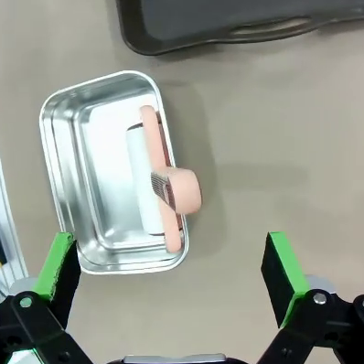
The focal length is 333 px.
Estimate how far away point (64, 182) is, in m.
0.328
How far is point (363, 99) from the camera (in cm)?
29.2
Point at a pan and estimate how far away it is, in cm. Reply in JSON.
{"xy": [82, 169], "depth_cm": 35.6}
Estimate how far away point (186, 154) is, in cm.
33.7
